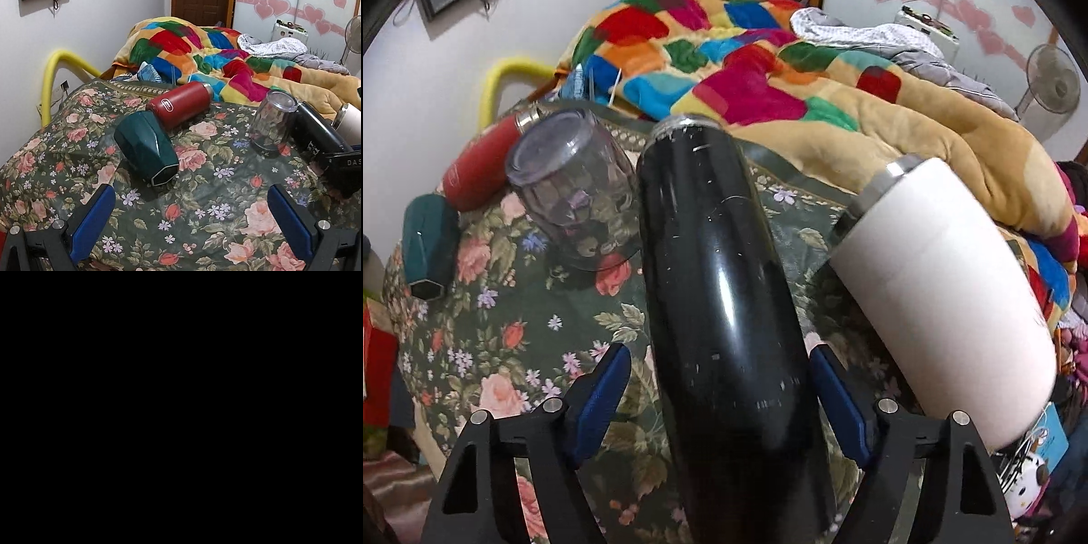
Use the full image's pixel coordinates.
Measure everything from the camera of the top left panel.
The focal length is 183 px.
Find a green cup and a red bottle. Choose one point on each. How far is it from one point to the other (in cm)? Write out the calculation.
Green cup: pixel (146, 148), depth ≈ 21.6 cm
Red bottle: pixel (182, 105), depth ≈ 29.8 cm
Difference across the image ≈ 7.6 cm
Depth difference = 29.8 - 21.6 = 8.2 cm
Straight-line distance = sqrt(difference across the image^2 + depth difference^2) = sqrt(7.6^2 + 8.2^2) = 11.2 cm
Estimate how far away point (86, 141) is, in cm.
32.8
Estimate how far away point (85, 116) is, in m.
0.388
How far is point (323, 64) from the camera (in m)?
0.633
